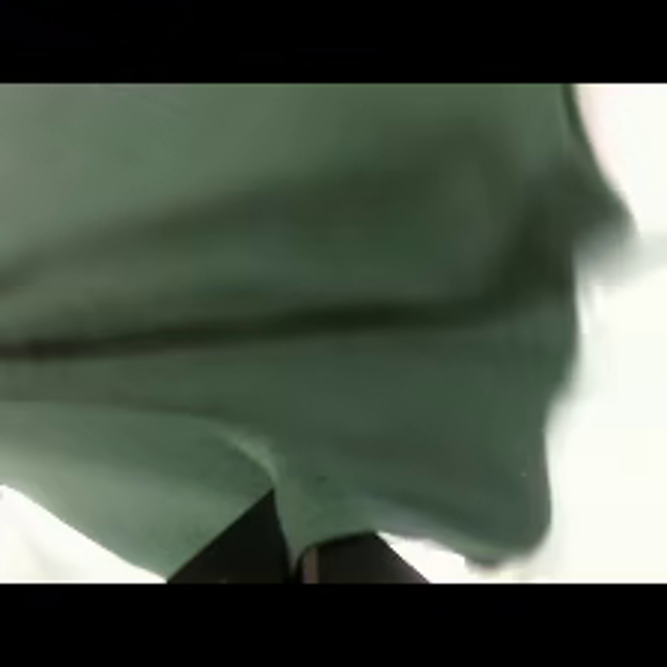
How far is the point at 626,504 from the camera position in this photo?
0.694 feet

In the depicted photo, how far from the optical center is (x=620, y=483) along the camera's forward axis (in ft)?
0.693

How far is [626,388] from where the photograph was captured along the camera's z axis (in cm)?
20.1

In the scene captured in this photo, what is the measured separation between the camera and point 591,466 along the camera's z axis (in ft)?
0.711

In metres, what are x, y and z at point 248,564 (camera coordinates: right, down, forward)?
(-0.008, 0.039, 0.137)

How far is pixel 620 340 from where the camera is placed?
0.199 metres

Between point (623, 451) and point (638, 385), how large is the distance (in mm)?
22

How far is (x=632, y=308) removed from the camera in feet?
0.636

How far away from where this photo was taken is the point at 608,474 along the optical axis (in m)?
0.213

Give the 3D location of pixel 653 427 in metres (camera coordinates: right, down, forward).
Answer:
(0.105, 0.016, 0.199)

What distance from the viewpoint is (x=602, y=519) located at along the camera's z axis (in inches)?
8.62

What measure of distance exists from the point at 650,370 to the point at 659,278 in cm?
2.7

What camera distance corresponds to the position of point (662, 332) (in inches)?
7.46

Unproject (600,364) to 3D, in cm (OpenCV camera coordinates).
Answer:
(9.3, -0.2, 20.6)
